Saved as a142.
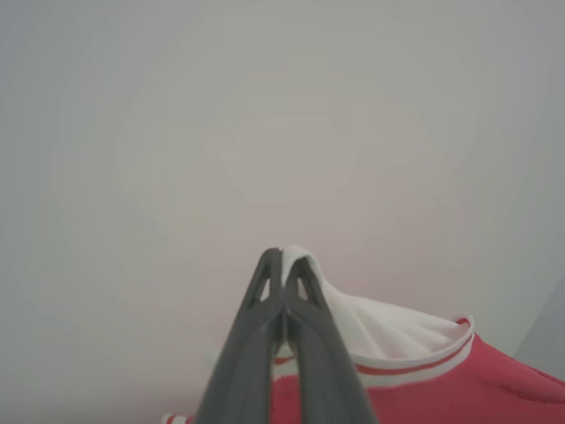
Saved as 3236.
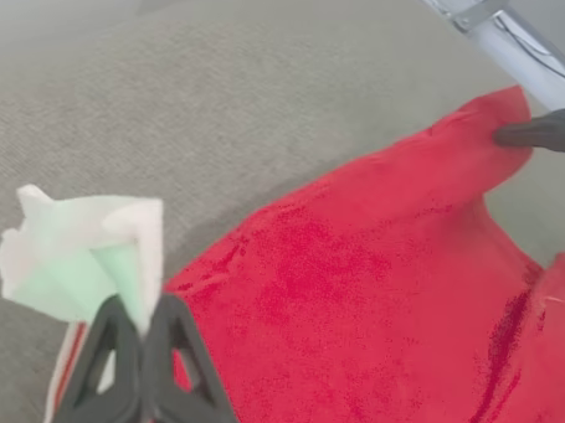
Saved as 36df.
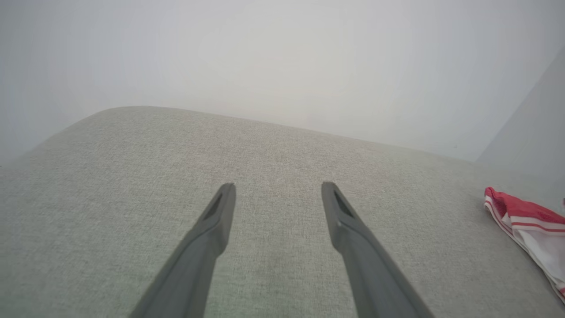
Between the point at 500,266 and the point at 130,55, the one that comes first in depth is the point at 500,266.
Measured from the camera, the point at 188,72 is 53.0 cm away.
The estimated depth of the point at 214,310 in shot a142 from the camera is 27.7 cm.
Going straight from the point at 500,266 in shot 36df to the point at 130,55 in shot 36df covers 76.0 cm.
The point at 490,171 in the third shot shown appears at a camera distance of 39.0 cm.
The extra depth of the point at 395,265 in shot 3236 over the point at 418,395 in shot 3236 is 5.4 cm.
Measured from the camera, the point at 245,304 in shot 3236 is 30.9 cm away.
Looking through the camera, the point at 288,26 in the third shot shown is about 47.2 cm away.
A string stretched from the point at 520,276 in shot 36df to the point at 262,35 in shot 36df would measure 57.0 cm.
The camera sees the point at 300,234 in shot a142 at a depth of 28.6 cm.
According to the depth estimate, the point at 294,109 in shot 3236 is 42.4 cm from the camera.
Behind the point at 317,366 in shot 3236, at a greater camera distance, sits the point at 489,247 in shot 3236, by 14.3 cm.
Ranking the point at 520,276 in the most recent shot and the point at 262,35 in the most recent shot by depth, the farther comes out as the point at 262,35 in the most recent shot.
